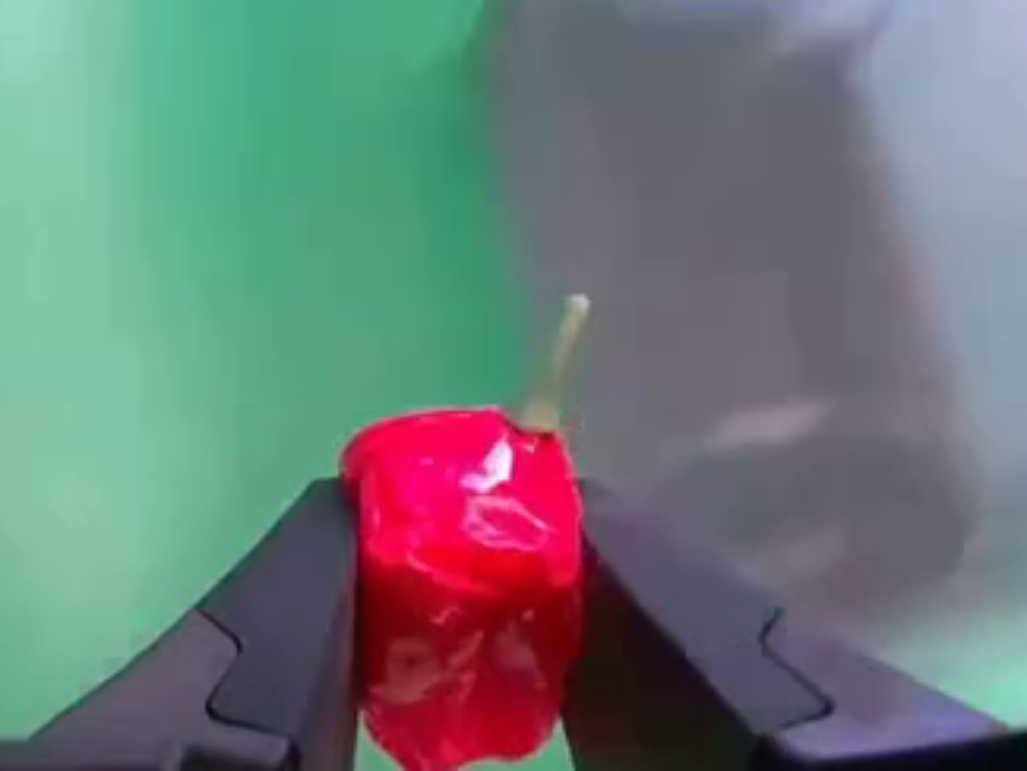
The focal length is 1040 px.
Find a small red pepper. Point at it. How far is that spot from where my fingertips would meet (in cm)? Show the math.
Where the fingertips would meet: pixel (481, 539), depth: about 10.9 cm
Small red pepper: pixel (462, 481), depth: about 9.0 cm
Ahead = object depth - fingertip depth = 9.0 - 10.9 = -1.9 cm
Right of the fingertips: about -0.3 cm
Down from the fingertips: about -0.8 cm
Total distance = sqrt(ahead^2 + right^2 + down^2) = sqrt((-1.9)^2 + (-0.3)^2 + (-0.8)^2) = 2.1 cm
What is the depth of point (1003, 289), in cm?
26.8
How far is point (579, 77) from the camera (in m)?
0.292
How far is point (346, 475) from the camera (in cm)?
10.0
